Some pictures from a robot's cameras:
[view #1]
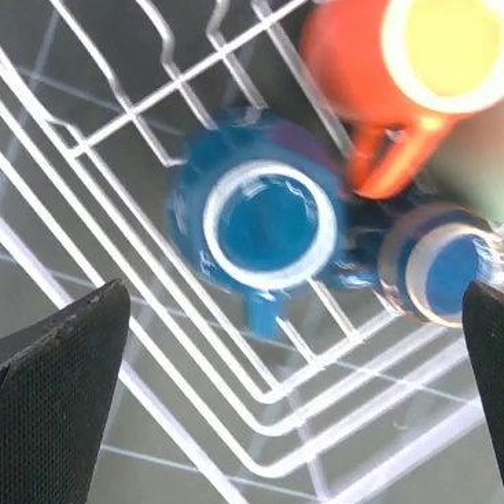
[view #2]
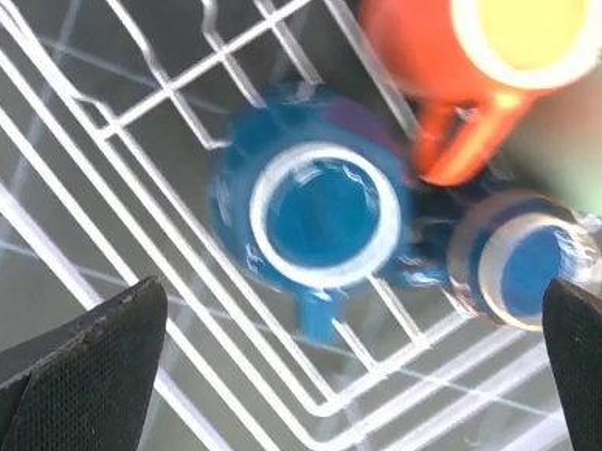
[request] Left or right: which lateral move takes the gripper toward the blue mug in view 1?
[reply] Right
